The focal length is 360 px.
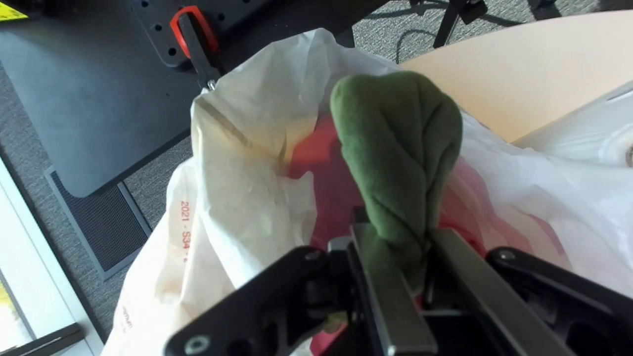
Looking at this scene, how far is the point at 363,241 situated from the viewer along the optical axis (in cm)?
11.9

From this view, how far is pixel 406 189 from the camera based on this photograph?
115mm

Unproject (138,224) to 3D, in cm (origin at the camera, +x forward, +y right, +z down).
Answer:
(130.0, -64.3, 15.7)

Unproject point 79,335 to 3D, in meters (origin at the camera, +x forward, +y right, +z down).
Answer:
(1.267, -0.830, 0.543)

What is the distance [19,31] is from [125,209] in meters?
1.070

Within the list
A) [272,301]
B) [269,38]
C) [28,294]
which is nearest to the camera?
[272,301]

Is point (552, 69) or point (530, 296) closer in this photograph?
point (530, 296)

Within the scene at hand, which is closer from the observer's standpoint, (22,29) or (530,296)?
(530,296)

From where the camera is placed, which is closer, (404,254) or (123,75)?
(404,254)

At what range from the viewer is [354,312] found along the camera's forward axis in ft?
0.352

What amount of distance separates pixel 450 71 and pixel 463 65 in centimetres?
1.3

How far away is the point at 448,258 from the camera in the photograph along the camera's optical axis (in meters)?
0.112

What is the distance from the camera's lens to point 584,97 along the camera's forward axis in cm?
32.1

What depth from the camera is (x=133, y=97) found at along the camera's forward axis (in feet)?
1.071

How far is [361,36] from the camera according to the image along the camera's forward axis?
46.44 inches

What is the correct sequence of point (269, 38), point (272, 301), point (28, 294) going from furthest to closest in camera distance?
point (28, 294)
point (269, 38)
point (272, 301)

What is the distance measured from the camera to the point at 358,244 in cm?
12.0

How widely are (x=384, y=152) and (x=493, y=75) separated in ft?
0.906

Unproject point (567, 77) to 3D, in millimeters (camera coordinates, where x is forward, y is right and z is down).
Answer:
(323, 222, -92)

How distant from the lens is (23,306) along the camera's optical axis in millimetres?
1265

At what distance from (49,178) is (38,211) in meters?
0.132

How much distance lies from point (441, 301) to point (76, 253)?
1537 mm

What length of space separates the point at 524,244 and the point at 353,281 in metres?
0.158
